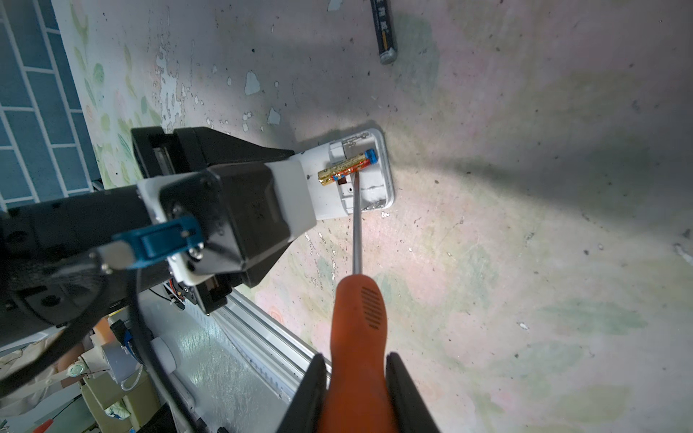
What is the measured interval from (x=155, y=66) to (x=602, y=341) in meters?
0.474

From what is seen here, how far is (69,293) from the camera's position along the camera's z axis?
113 mm

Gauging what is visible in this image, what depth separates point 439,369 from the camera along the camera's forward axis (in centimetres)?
20.3

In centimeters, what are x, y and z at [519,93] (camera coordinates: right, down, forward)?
(8.6, -6.5, 12.6)

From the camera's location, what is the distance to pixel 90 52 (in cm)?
37.0

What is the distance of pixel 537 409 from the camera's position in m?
0.169

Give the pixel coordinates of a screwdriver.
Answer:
[359, 323]

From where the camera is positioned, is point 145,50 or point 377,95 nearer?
point 377,95

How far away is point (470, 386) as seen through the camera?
19.2 centimetres

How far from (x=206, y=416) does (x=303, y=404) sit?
0.748 metres

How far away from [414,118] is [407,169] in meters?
0.031

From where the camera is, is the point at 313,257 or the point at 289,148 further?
the point at 313,257

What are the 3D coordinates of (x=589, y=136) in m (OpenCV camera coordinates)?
(0.114, -0.041, 0.118)

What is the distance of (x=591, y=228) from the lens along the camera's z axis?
0.127 metres

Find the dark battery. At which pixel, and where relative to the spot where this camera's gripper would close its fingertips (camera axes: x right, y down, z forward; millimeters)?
[384,29], offset (20, -161, 52)

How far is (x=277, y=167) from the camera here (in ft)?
0.310

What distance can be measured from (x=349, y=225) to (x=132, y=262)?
0.154 metres

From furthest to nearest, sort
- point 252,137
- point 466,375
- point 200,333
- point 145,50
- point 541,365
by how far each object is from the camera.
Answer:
point 200,333, point 145,50, point 252,137, point 466,375, point 541,365

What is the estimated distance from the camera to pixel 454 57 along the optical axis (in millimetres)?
136
